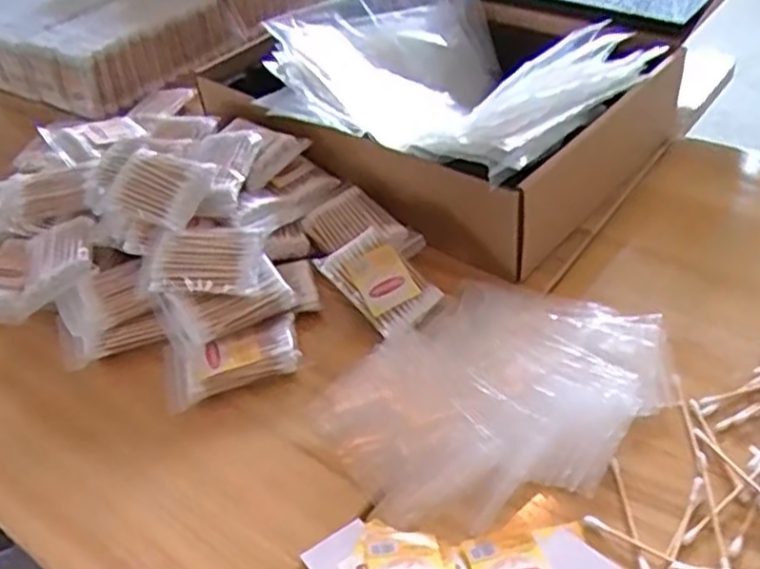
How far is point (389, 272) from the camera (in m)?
0.50
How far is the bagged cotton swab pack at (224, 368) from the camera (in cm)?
49.2
